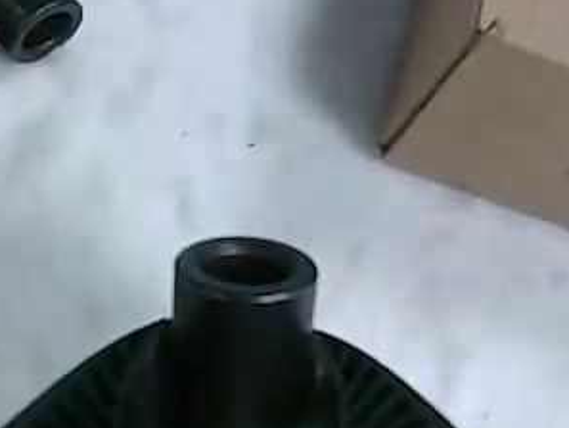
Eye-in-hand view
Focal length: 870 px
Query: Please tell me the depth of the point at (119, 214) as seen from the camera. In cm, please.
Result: 16.3 centimeters from the camera.
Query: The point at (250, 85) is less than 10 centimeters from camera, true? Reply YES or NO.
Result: NO
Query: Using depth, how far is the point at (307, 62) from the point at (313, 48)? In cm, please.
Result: Roughly 0.4 centimeters in a straight line.
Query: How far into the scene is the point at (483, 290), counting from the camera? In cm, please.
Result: 16.4 centimeters from the camera.
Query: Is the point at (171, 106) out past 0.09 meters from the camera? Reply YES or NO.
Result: YES
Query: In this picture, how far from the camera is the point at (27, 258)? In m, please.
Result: Roughly 0.157 meters from the viewpoint.
